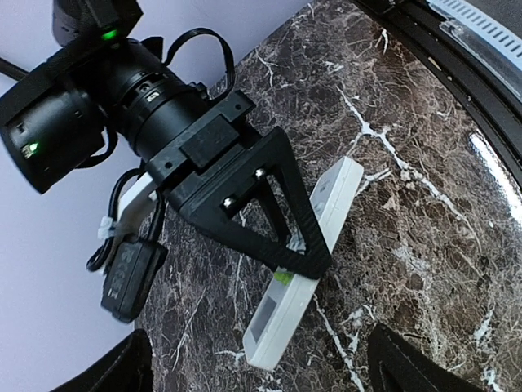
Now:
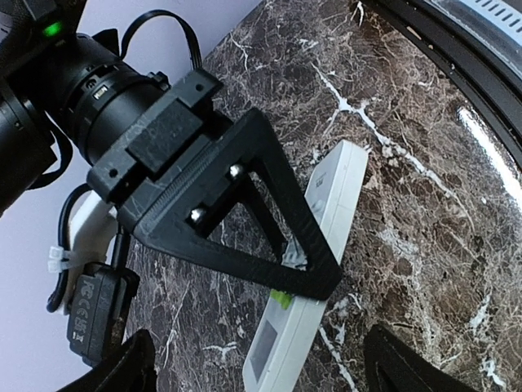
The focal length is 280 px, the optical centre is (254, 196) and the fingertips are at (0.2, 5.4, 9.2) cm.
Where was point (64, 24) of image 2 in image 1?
[119, 31]
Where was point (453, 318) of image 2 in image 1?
[458, 330]
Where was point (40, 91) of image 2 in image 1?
[94, 86]
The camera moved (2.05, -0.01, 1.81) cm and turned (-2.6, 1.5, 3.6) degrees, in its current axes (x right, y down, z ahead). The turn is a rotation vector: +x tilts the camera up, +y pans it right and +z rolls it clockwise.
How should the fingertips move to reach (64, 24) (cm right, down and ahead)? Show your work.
Same point in image 1: (119, 31)
Lens distortion: too large to triangulate
Depth ≈ 10.8 cm
Right of the camera ≈ -10.4 cm
Down from the camera ≈ -9.4 cm
From the fingertips = (right, down, depth) - fingertips = (-10.4, -9.4, 10.8) - (0.2, 5.4, 9.2) = (-10.6, -14.8, 1.6) cm
Is that point where the fingertips would close? no
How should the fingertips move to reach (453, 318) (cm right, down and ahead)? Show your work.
Same point in image 1: (458, 330)
Lens distortion: too large to triangulate
Depth ≈ 16.3 cm
Right of the camera ≈ 15.3 cm
Down from the camera ≈ 9.3 cm
From the fingertips = (right, down, depth) - fingertips = (15.3, 9.3, 16.3) - (0.2, 5.4, 9.2) = (15.1, 3.9, 7.1) cm
Is that point where the fingertips would close? no
